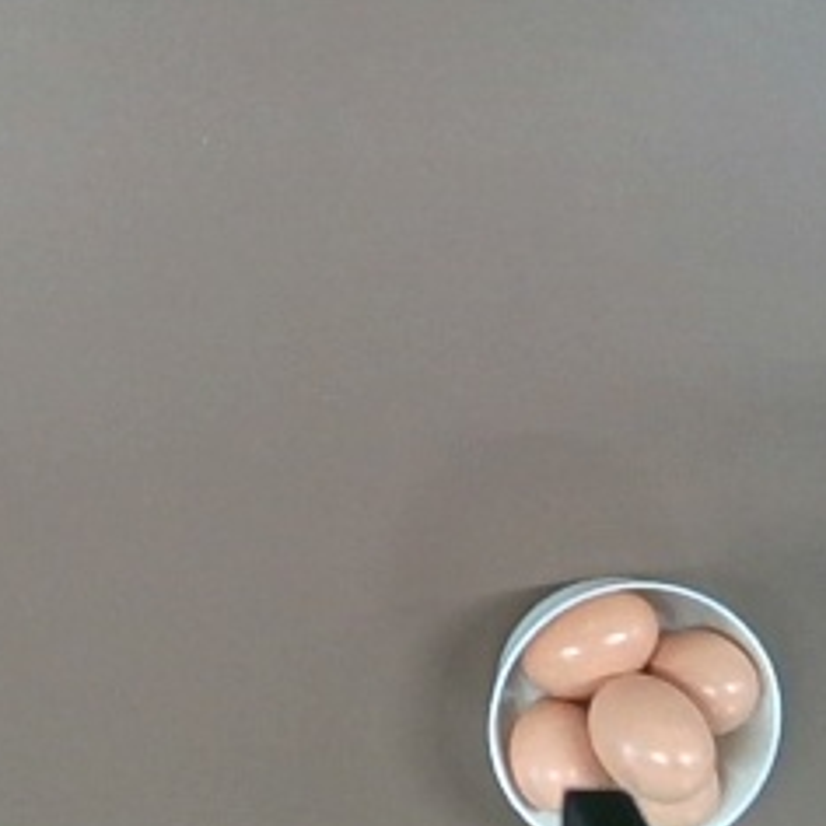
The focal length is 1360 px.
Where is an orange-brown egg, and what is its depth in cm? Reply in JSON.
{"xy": [593, 642], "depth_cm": 54.9}
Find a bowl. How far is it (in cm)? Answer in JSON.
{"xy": [750, 754], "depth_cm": 55.2}
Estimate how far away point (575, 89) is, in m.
0.559
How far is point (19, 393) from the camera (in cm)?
57.0
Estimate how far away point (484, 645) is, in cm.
58.4
